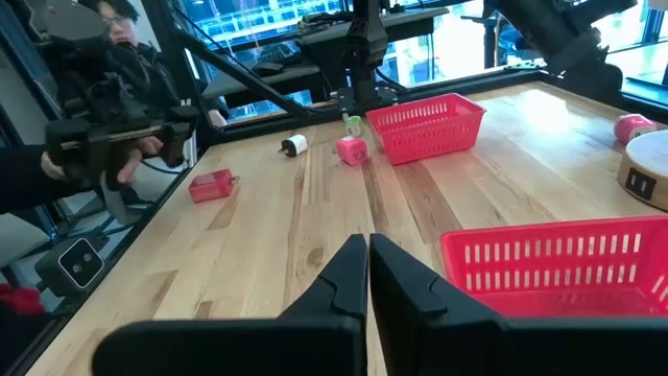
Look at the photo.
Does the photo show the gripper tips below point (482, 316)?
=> No.
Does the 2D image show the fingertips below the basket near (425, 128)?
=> Yes.
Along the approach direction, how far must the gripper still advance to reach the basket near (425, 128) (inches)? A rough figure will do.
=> I'd say 15 inches.
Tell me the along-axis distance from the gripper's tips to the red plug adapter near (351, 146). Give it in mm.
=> It's 403 millimeters.
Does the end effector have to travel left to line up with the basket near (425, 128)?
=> No
